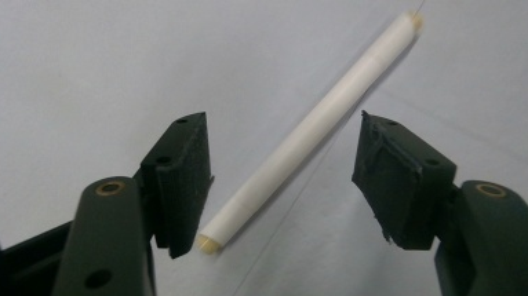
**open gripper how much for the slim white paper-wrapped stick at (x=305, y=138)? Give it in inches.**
0.5 inches

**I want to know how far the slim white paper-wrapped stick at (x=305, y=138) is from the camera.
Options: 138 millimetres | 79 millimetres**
138 millimetres

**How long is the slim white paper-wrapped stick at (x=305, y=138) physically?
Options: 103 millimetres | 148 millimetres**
148 millimetres

